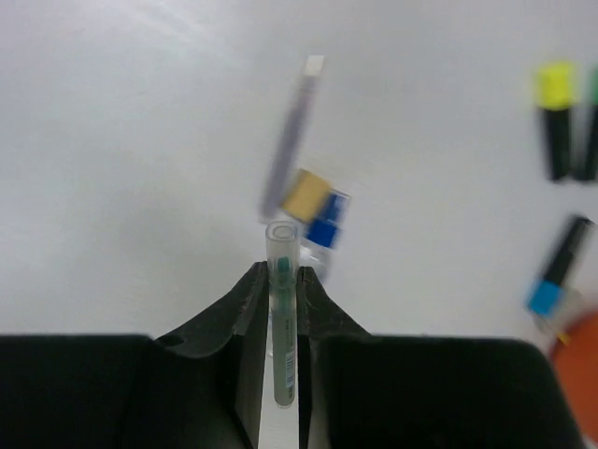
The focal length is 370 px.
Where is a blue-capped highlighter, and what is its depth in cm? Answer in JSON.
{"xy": [548, 292], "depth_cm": 35.7}
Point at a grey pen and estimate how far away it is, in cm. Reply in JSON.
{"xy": [287, 147], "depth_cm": 25.1}
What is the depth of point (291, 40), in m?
0.237
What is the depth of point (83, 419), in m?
0.030
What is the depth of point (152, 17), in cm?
21.1
